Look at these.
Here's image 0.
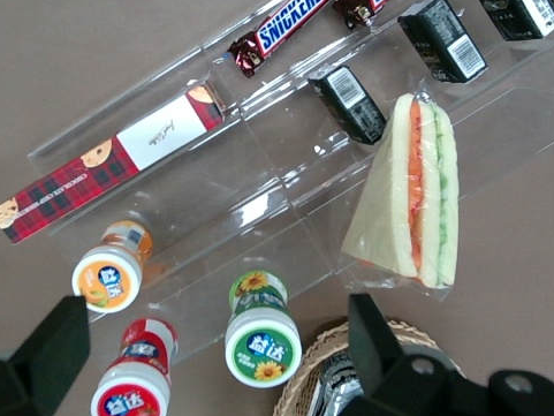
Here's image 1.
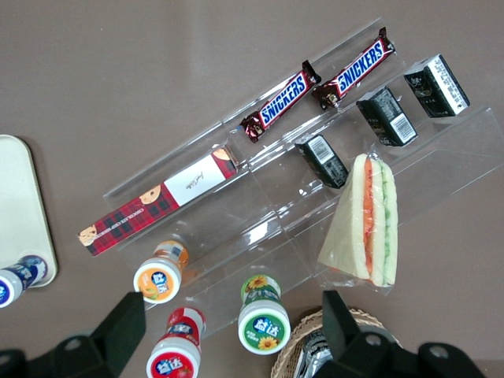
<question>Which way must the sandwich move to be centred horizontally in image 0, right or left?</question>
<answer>left</answer>
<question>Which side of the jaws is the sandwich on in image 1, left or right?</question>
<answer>right</answer>
